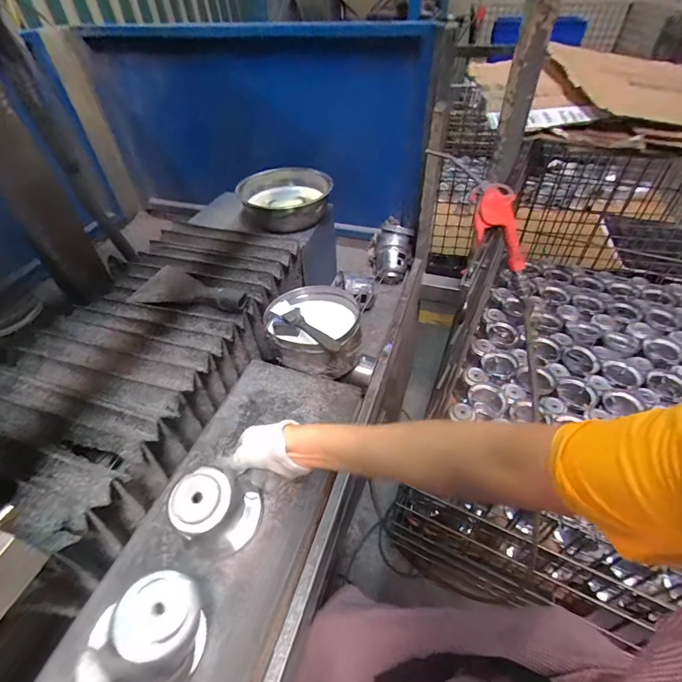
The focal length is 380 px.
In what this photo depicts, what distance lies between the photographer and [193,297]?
0.578 metres

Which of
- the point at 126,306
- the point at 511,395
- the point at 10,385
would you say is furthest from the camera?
the point at 511,395

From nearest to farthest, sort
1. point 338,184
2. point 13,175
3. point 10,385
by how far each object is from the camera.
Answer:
1. point 10,385
2. point 13,175
3. point 338,184

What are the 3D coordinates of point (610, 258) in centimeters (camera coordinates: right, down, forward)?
(98.6, -30.1, 139.1)

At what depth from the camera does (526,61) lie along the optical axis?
1.868 feet

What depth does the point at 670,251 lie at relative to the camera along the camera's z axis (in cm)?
127.9

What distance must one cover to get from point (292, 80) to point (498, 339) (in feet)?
2.614

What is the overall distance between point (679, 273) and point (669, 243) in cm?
16.8

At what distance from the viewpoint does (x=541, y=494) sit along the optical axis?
0.321m

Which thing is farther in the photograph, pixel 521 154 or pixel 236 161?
pixel 236 161

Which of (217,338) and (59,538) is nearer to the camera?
(59,538)

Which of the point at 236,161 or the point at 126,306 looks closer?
the point at 126,306

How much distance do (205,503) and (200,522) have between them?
0.64 inches

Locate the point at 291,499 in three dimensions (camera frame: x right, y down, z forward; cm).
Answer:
(-5.9, 19.0, 45.6)

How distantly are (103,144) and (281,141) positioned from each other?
47.5 cm

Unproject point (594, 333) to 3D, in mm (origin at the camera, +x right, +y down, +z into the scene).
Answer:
(682, -19, 1025)

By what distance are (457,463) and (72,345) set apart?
1.732 feet

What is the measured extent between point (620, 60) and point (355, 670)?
1312 millimetres

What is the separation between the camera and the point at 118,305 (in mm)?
600

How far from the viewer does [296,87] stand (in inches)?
32.78

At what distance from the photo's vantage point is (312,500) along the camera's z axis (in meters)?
0.461

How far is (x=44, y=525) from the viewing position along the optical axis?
36.5 cm

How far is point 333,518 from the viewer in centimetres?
49.6
